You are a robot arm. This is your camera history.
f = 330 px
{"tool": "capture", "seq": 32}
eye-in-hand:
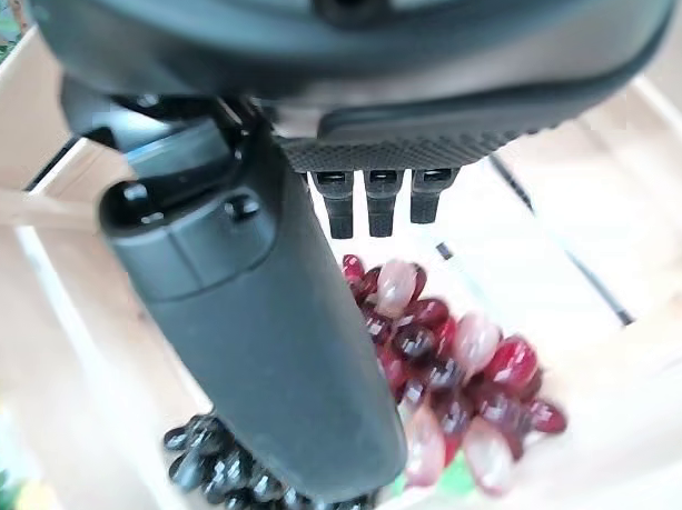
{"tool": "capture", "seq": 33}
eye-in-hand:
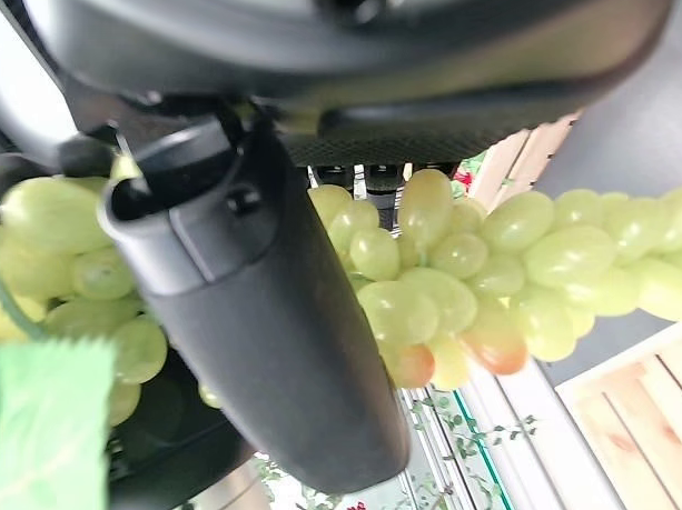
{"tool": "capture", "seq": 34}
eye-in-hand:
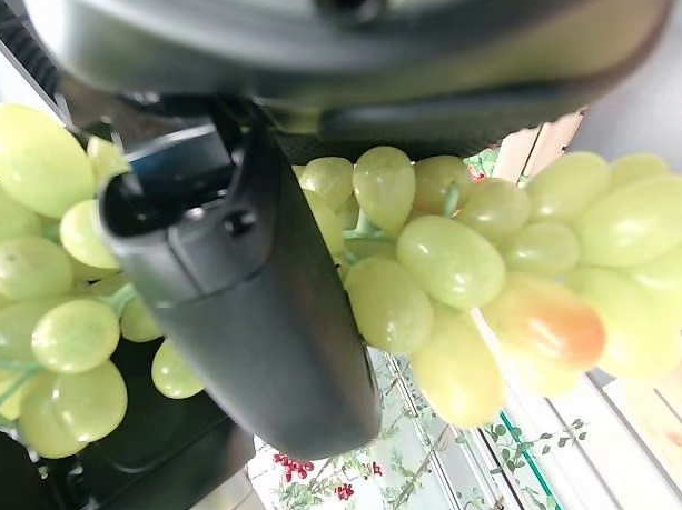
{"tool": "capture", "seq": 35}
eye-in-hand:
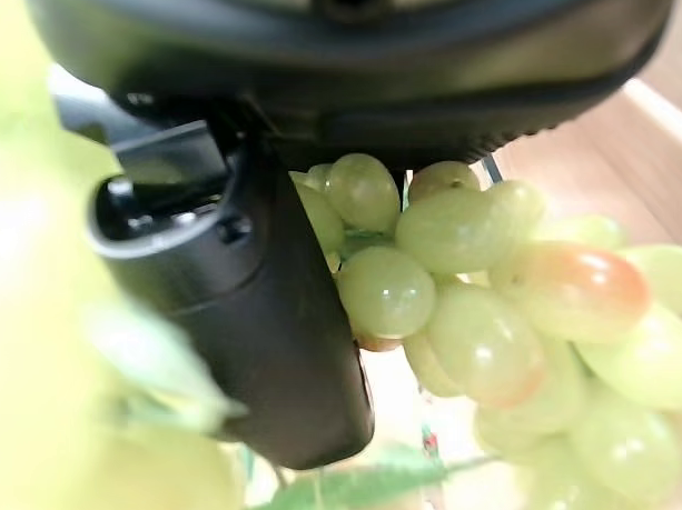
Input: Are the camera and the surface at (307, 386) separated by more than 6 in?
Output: No.
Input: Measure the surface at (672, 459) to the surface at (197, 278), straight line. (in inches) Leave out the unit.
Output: 4.6
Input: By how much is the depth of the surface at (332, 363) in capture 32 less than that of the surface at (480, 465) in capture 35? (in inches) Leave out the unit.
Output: 2.9
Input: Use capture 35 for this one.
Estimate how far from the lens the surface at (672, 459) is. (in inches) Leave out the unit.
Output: 3.1
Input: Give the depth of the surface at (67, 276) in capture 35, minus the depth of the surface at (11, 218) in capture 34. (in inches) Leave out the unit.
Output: -0.8
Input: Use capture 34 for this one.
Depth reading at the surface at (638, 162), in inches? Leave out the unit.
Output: 4.1
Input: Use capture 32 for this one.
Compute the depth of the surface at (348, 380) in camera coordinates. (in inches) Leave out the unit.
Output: 2.6
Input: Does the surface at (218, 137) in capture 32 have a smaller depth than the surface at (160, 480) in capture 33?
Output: Yes.
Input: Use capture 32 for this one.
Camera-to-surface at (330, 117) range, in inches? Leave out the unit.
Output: 2.1
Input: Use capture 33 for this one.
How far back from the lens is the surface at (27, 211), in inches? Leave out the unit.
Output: 3.4
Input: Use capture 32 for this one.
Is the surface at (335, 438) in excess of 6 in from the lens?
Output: No.
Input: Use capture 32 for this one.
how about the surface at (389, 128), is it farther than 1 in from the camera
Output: Yes.
